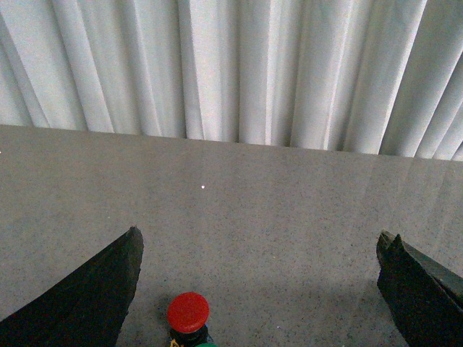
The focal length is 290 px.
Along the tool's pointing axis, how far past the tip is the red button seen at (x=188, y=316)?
7.1 centimeters more.
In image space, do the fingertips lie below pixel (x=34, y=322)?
No.
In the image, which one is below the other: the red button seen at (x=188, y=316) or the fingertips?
The red button seen at (x=188, y=316) appears below the fingertips in the image.
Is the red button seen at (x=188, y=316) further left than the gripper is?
yes
